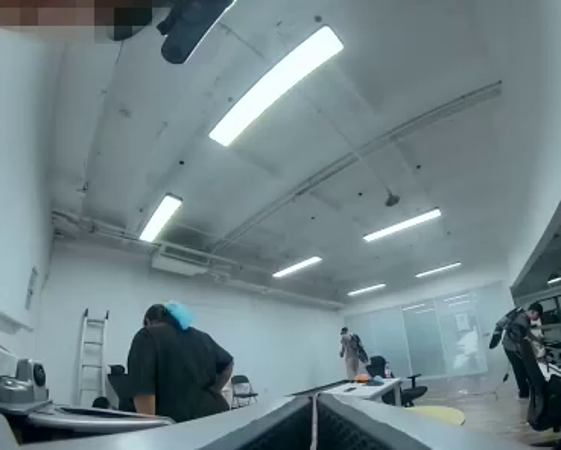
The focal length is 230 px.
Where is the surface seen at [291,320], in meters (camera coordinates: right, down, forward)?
(0.255, 2.658, 6.102)

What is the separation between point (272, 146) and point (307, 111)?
61.0 cm

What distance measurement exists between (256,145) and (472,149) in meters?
3.09

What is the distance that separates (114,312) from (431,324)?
7474 millimetres

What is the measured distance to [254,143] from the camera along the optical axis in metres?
2.82

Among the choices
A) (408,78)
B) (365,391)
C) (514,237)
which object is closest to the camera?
(365,391)

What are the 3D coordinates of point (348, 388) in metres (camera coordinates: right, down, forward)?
(0.684, 1.685, 1.920)

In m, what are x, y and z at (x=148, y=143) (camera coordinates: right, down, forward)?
(-1.564, -1.007, 2.652)

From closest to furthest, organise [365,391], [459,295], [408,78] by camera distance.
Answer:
[365,391], [408,78], [459,295]

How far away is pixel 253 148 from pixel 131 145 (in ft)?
4.79

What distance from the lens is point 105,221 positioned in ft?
12.46

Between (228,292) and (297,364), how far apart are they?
274.8cm

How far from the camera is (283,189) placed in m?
3.52

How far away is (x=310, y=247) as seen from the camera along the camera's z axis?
561.6 cm

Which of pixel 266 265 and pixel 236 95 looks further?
pixel 266 265

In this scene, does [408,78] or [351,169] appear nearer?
[408,78]

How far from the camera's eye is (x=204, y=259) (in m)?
4.49

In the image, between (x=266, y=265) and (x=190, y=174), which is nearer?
(x=190, y=174)

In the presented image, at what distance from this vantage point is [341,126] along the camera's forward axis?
8.581 feet

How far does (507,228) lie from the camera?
348.3 cm

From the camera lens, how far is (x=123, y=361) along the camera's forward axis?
3186 mm

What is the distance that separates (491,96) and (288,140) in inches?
92.74

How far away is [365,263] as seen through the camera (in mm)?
6700
